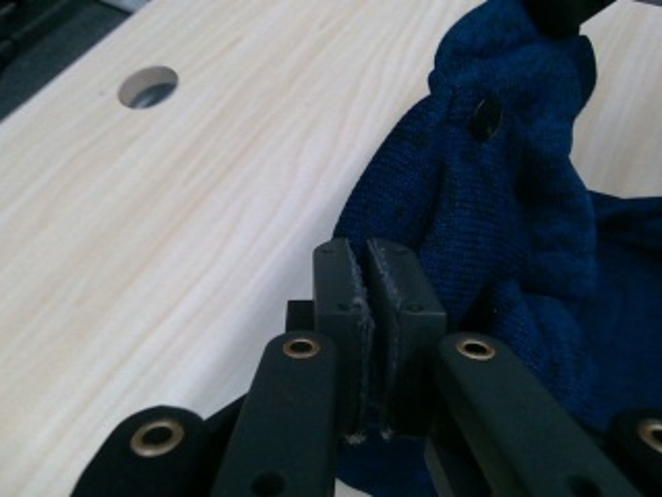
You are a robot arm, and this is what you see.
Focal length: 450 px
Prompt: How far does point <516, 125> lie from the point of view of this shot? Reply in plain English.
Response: From the lens, point <516, 125> is about 14.6 centimetres away.

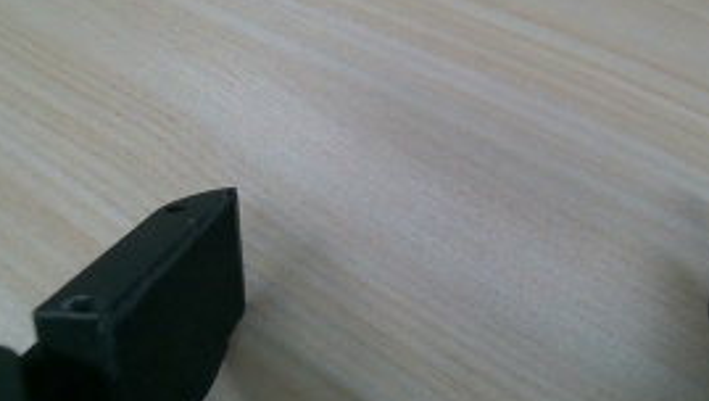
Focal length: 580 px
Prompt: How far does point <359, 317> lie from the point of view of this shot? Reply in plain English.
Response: From the lens, point <359, 317> is about 10.5 centimetres away.

